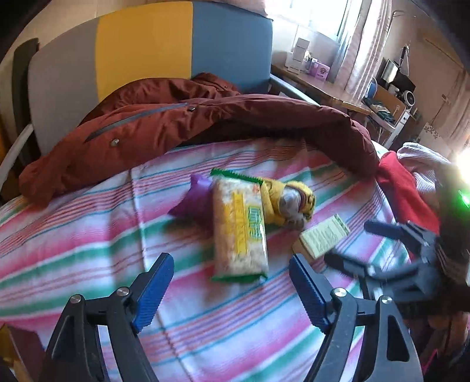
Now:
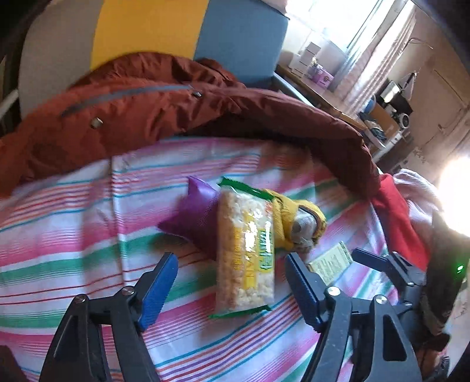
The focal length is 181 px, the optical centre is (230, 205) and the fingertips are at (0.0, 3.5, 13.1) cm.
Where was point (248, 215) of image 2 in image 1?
[236, 195]
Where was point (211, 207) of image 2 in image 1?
[209, 194]
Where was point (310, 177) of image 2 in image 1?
[305, 164]
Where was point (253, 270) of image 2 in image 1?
[243, 238]
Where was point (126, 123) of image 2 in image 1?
[137, 140]
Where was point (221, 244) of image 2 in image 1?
[216, 221]
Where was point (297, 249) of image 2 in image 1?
[288, 224]
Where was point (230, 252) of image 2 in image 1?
[222, 225]
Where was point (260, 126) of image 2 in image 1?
[249, 126]
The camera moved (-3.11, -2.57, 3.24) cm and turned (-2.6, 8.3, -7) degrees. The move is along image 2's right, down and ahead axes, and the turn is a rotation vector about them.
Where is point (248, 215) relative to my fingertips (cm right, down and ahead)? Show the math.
Match in image 1: (236, 195)
Lens distortion: small
Corrected for the turn = (236, 195) rotated by (2.6, -8.3, 7) degrees = (211, 186)
Disparity in x = 211 − 248 = -37 px
Pixels from centre = 211 − 230 = -19 px
Depth = (focal length × move right − pixels from centre × move ahead) / disparity = (181 × (-3.11) − (-19) × 3.24) / (-37) = (-562.91 − (-61.56)) / (-37) = -501.35 / (-37) = 13.6 cm
Right of the camera = (x − centre x) × depth / focal length = (248 − 230) × 13.6 / 181 = 1.4 cm
Down from the camera = (y − centre y) × depth / focal length = (215 − 205) × 13.6 / 181 = 0.8 cm
Offset = (right, down, depth) − fingertips = (1.4, 0.8, 13.6) − (0.0, 3.5, 13.1) = (1.4, -2.7, 0.5) cm
Would closing now pinch that exact spot? no
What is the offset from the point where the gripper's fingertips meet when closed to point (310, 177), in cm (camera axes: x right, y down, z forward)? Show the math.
Match in image 1: (305, 164)
Lens distortion: small
Corrected for the turn = (305, 164) rotated by (2.6, -8.3, 7) degrees = (281, 165)
Disparity in x = 281 − 310 = -29 px
Pixels from centre = 281 − 230 = 51 px
Depth = (focal length × move right − pixels from centre × move ahead) / disparity = (181 × (-3.11) − 51 × 3.24) / (-29) = (-562.91 − 165.24) / (-29) = -728.15 / (-29) = 25.1 cm
Right of the camera ≈ 11.9 cm
Down from the camera ≈ -4.1 cm
Offset = (right, down, depth) − fingertips = (11.9, -4.1, 25.1) − (0.0, 3.5, 13.1) = (11.9, -7.6, 12.0) cm
Would closing now pinch that exact spot? no
